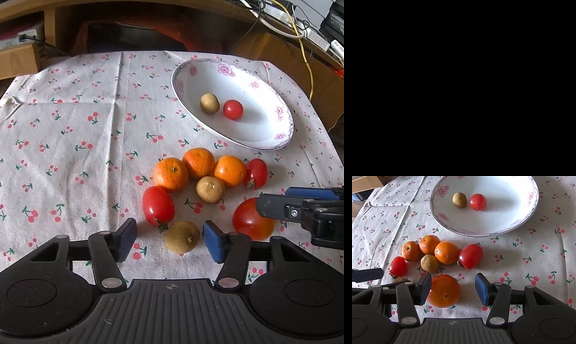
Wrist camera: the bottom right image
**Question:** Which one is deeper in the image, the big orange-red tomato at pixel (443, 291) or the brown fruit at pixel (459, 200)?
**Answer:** brown fruit

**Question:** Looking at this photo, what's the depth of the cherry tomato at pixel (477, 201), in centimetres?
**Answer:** 23

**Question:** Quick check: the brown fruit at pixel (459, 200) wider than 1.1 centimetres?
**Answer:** yes

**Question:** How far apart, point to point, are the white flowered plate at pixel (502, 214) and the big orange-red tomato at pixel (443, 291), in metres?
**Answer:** 0.15

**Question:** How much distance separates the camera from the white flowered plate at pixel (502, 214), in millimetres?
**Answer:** 224

